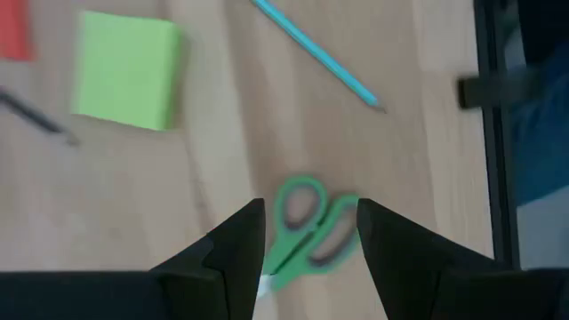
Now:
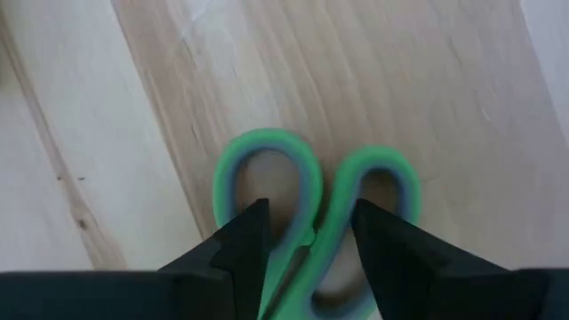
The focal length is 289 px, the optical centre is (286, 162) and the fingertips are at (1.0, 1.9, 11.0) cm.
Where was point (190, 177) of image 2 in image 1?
[259, 192]
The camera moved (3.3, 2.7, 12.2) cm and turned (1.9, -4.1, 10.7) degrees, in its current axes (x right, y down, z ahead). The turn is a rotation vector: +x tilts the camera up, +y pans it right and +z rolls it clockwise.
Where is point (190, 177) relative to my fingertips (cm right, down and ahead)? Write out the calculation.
In image 1: (259, 192)
Lens distortion: small
With the camera's turn undone = (259, 192) rotated by (-1.9, 4.1, -10.7) degrees = (286, 204)
Shift in x = 286 − 190 = 96 px
Pixels from centre = 286 − 286 = 0 px
Depth = (focal length × move right − pixels from centre × move ahead) / shift = (289 × 3.3 − 0 × 12.2) / 96 = (953.7 − 0) / 96 = 953.7 / 96 = 9.9 cm
Right of the camera = (x − centre x) × depth / focal length = (190 − 286) × 9.9 / 289 = -3.3 cm
Down from the camera = (y − centre y) × depth / focal length = (177 − 162) × 9.9 / 289 = 0.5 cm
From the fingertips = (right, down, depth) − fingertips = (-3.3, 0.5, 9.9) − (1.0, 1.9, 11.0) = (-4.3, -1.4, -1.1) cm
If I closed now, would that point be between the fingertips? maybe
